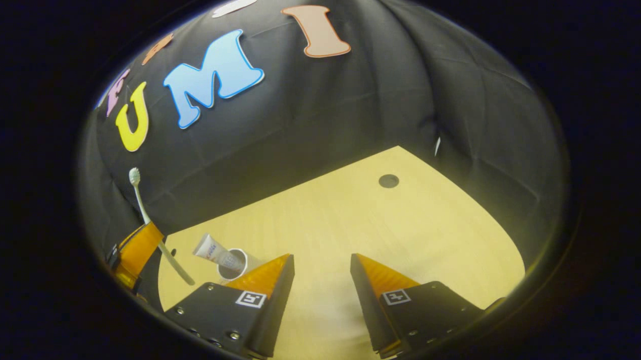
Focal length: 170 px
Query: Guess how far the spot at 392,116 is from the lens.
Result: 50.4 centimetres.
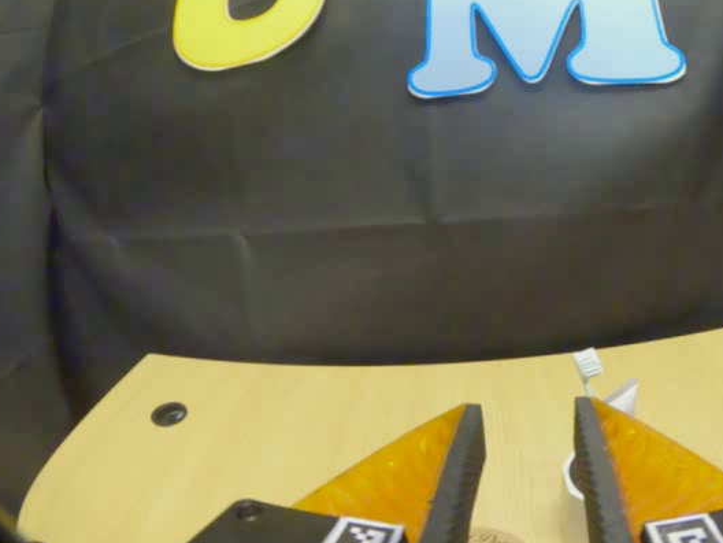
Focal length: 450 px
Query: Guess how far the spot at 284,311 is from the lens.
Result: 72.8 centimetres.
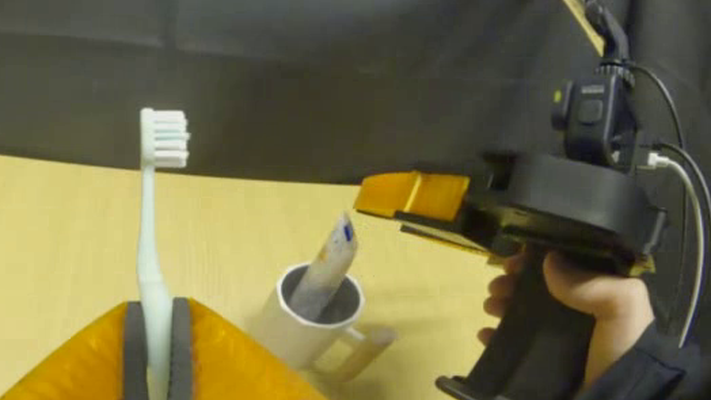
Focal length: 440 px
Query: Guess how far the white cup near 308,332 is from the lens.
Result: 36.3 centimetres.
